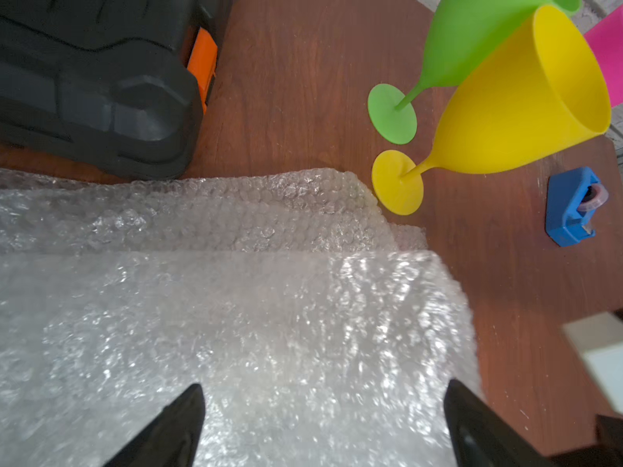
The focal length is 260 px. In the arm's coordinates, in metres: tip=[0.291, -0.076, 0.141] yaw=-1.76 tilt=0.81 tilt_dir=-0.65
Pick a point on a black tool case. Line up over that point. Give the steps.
Black tool case: pixel (77, 83)
Going straight down, the gripper lands at: (263, 346)
Offset right in the image ≈ -0.107 m
Offset up in the image ≈ 0.123 m
Image right, in the arm's axes = (cos(yaw), sin(yaw)) = (cos(-1.76), sin(-1.76)) = (-0.188, -0.982)
Image up, in the arm's axes = (-sin(yaw), cos(yaw)) = (0.982, -0.188)
Move = offset right × image right + offset up × image up = -0.107 × (-0.188, -0.982) + 0.123 × (0.982, -0.188) = (0.141, 0.082) m
New position = tip + move = (0.291, -0.076) + (0.141, 0.082) = (0.432, 0.006) m
Length of the move = √(0.141² + 0.082²) = 0.163 m
Lined up to begin with (within 0.02 m)? 0.163 ≥ 0.02, so no
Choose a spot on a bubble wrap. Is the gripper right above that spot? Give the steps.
Bubble wrap: pixel (53, 313)
Going straight down, the gripper lands at: (263, 346)
Offset right in the image ≈ -0.120 m
Offset up in the image ≈ 0.024 m
Image right, in the arm's axes = (cos(yaw), sin(yaw)) = (cos(-1.76), sin(-1.76)) = (-0.188, -0.982)
Image up, in the arm's axes = (-sin(yaw), cos(yaw)) = (0.982, -0.188)
Move = offset right × image right + offset up × image up = -0.120 × (-0.188, -0.982) + 0.024 × (0.982, -0.188) = (0.046, 0.113) m
New position = tip + move = (0.291, -0.076) + (0.046, 0.113) = (0.337, 0.037) m
Length of the move = √(0.046² + 0.113²) = 0.122 m
Lined up (within 0.02 m)? 0.122 ≥ 0.02, so no
